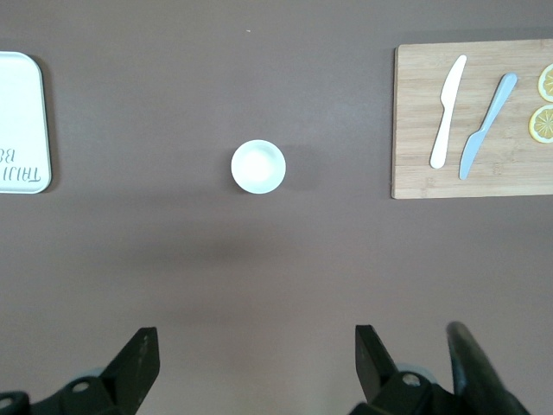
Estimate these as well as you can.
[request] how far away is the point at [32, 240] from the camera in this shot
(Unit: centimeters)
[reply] 57.5 centimeters
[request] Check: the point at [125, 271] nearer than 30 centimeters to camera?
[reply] no
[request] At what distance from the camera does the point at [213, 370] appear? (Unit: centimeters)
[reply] 61.6 centimeters
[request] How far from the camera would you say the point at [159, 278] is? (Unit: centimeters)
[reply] 58.5 centimeters
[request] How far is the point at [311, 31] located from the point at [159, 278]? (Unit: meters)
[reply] 0.480 meters
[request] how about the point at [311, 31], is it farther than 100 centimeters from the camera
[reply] no
